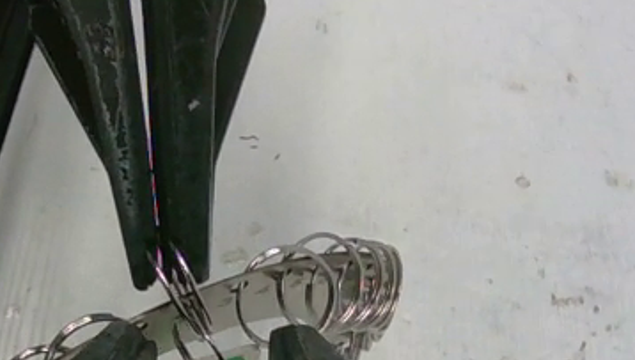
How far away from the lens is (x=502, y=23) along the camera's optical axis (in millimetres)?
436

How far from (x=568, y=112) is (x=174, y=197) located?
1.036 ft

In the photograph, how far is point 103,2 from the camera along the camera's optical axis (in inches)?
4.94

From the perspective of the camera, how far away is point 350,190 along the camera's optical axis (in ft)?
1.17

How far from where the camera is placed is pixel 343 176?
35.9cm

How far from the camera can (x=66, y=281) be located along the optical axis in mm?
303

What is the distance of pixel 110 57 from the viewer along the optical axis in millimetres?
127

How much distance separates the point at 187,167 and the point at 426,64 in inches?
11.49

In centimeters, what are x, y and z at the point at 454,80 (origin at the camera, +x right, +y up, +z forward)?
(6.8, 4.9, 40.6)

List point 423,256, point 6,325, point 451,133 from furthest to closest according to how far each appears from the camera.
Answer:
1. point 451,133
2. point 423,256
3. point 6,325

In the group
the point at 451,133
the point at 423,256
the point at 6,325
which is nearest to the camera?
the point at 6,325

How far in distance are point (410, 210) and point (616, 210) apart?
10.1 cm

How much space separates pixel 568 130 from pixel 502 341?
0.413 feet

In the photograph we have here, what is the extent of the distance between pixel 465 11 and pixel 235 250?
0.20m

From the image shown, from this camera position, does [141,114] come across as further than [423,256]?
No

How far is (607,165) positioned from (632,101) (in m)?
0.05

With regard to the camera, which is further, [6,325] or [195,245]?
[6,325]

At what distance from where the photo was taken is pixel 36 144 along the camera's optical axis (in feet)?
1.10

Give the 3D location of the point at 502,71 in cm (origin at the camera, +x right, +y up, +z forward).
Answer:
(9.3, 5.4, 41.5)

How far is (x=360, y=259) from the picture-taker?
17.1cm

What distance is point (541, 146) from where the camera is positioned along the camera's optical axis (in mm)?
393

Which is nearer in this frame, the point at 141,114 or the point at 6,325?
the point at 141,114

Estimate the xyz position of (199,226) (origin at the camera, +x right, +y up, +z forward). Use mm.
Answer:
(-21, -8, 135)
